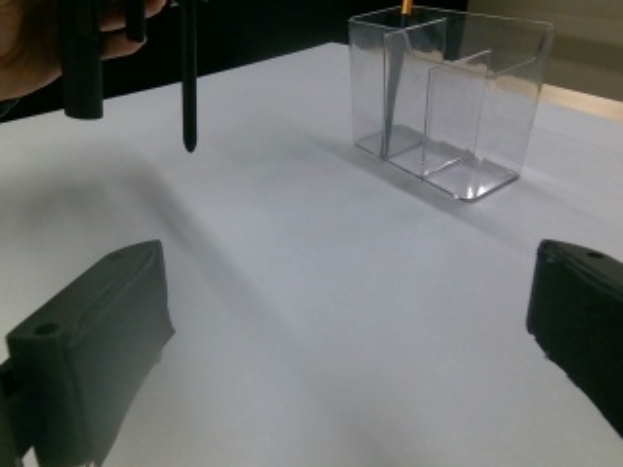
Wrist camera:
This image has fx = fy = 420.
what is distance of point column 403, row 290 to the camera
22.2 cm
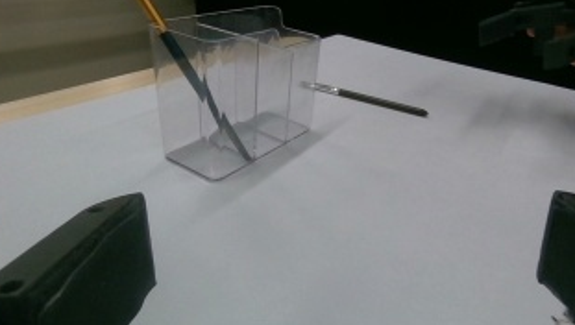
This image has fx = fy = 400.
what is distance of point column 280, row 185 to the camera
29.5 cm
